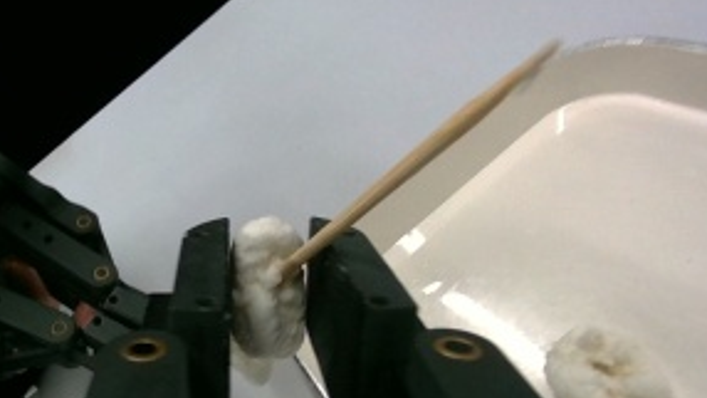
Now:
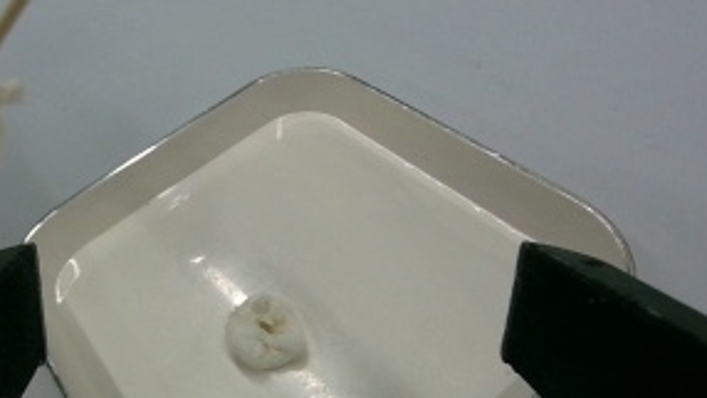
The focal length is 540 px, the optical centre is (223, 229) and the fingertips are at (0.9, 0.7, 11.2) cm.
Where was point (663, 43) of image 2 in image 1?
out of view
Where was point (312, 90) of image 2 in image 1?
[600, 69]
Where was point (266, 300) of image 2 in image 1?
[597, 335]
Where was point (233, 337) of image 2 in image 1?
[560, 383]
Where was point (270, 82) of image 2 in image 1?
[542, 74]
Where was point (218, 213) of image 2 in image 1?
[494, 237]
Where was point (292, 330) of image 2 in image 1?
[645, 371]
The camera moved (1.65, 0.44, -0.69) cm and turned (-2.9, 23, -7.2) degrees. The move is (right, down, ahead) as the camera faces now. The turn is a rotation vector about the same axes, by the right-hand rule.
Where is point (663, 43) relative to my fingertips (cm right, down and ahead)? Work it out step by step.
In image 1: out of view, so can't triangulate
Depth: about 21.2 cm
Right of the camera: about 17.5 cm
Down from the camera: about -7.4 cm
From the fingertips = (right, down, depth) - fingertips = (17.5, -7.4, 21.2) - (0.9, 0.7, 11.2) = (16.6, -8.1, 10.0) cm
Would the fingertips close on that exact spot? no
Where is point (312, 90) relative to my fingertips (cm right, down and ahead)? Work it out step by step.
In image 1: (600, 69)
Lens distortion: small
Without the rotation = (600, 69) rotated by (2.9, -23, 7.2) degrees = (355, 97)
Parallax in x = 355 - 312 = 43 px
Pixels from centre = 355 - 223 = 132 px
Depth = (focal length * move right - pixels from centre * move ahead) / parallax = (540 * 1.65 - 132 * (-0.69)) / 43 = (891 - (-91.08)) / 43 = 982.08 / 43 = 22.8 cm
Right of the camera = (x - centre x) * depth / focal length = (312 - 223) * 22.8 / 540 = 3.8 cm
Down from the camera = (y - centre y) * depth / focal length = (90 - 229) * 22.8 / 540 = -5.9 cm
From the fingertips = (right, down, depth) - fingertips = (3.8, -5.9, 22.8) - (0.9, 0.7, 11.2) = (2.9, -6.6, 11.6) cm
Would the fingertips close on that exact spot? no
